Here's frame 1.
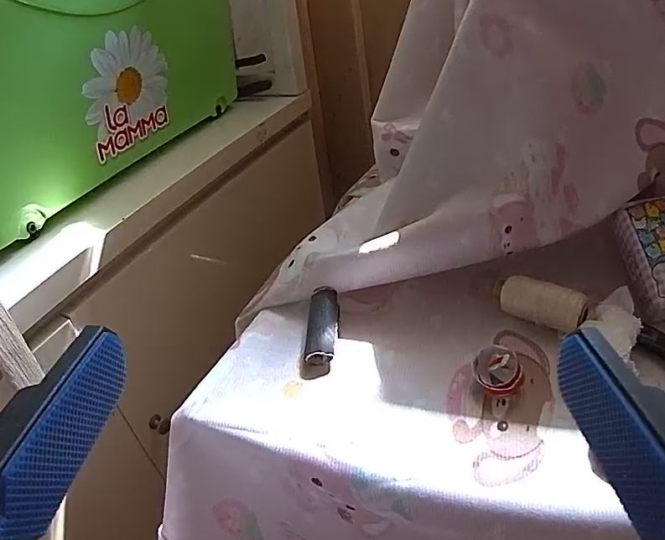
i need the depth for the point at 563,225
10.9 inches
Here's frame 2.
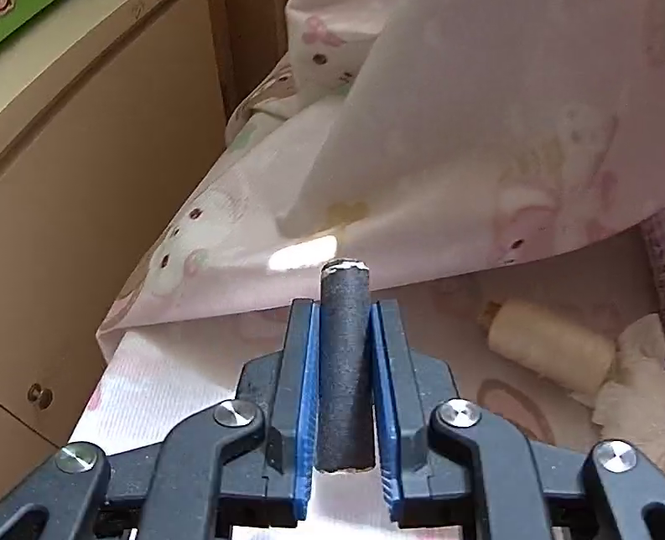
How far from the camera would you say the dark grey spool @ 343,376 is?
4.4 inches
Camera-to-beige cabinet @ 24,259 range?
13.1 inches
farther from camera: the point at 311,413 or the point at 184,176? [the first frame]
The point at 184,176
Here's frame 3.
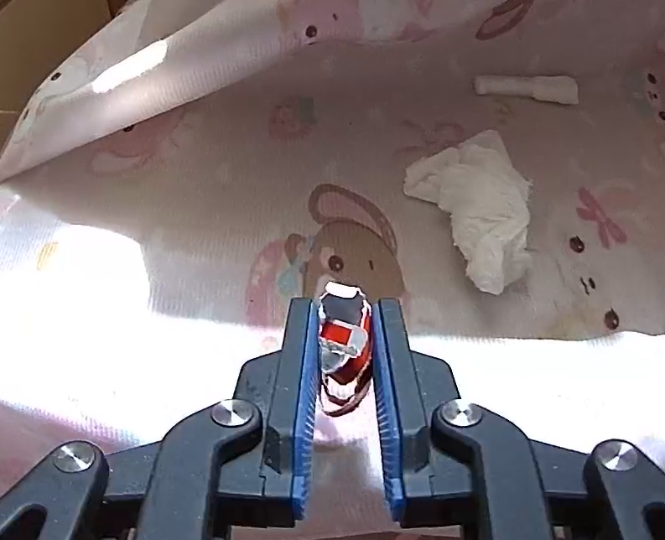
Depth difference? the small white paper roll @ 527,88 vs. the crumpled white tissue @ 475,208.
2.3 inches
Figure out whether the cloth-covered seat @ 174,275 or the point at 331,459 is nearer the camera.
The point at 331,459
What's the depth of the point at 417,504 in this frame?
2.9 inches
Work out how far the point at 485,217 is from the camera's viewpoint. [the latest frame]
6.6 inches
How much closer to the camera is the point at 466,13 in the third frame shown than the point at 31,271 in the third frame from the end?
6.9 inches
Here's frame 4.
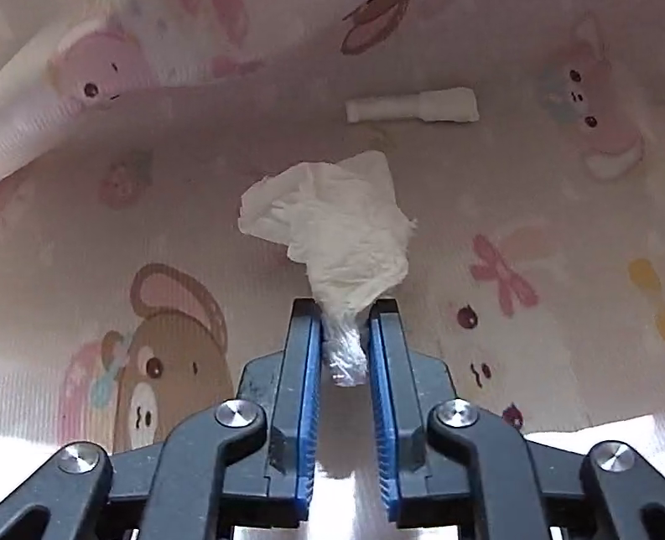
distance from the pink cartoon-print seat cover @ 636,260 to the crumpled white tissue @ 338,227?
4.2 inches
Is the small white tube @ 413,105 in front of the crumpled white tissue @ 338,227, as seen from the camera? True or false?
False
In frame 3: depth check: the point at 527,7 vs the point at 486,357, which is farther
The point at 527,7
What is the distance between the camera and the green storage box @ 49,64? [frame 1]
13.5 inches
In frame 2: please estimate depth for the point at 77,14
13.5 inches
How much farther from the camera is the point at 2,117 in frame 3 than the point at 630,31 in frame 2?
9.4 inches
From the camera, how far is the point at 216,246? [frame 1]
21.1 inches
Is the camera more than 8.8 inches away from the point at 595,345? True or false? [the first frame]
False
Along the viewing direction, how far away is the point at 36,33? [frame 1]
12.6 inches
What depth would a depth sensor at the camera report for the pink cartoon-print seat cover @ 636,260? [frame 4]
6.2 inches
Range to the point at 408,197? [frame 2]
6.8 inches
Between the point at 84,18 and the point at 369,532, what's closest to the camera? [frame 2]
The point at 369,532
